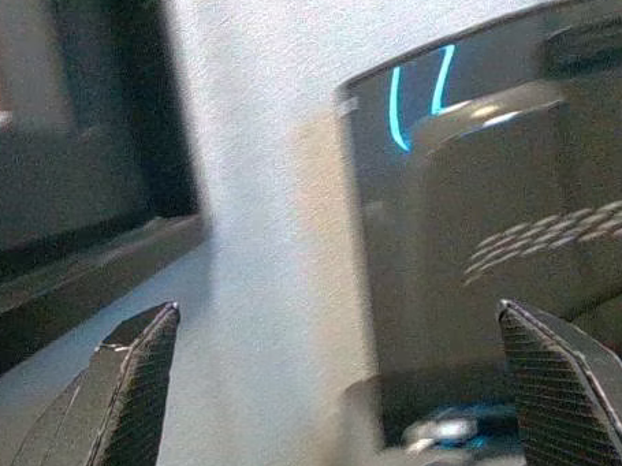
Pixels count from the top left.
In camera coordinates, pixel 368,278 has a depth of 44 centimeters.
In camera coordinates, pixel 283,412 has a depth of 62 centimeters.
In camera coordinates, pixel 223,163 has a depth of 59 centimeters.
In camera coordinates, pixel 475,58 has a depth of 43 centimeters.
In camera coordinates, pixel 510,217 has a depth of 44 centimeters.
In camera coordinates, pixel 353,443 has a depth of 45 centimeters.
